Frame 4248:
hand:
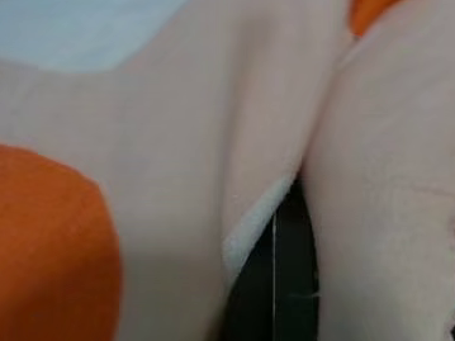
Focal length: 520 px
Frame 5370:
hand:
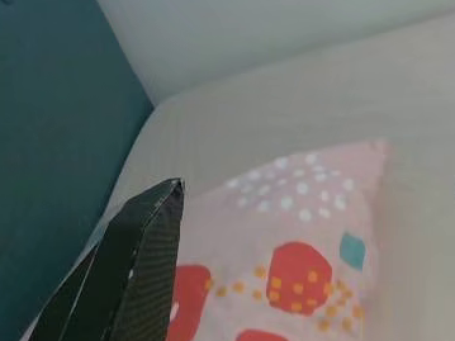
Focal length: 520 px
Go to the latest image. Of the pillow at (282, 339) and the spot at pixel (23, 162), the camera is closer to the pillow at (282, 339).
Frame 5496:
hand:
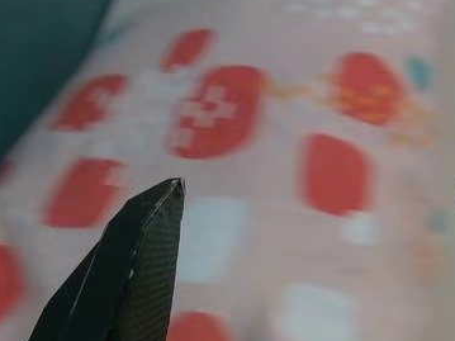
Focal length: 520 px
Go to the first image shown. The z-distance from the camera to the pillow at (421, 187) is 7.1 cm.
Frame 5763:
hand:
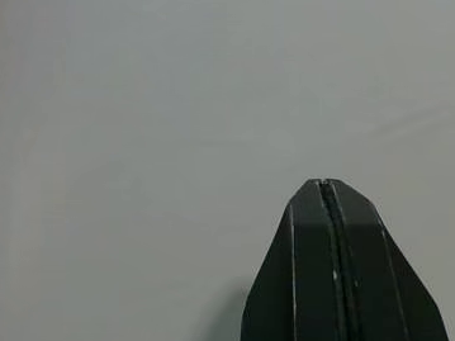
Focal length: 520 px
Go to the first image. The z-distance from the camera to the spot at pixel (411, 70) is 9.5 cm.
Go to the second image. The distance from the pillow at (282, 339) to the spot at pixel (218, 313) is 5.5 cm.
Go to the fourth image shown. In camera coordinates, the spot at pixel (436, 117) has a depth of 20.4 cm.
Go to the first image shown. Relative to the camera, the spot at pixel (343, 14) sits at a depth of 10.9 cm.
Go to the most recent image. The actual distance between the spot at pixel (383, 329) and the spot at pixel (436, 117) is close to 15.6 cm.
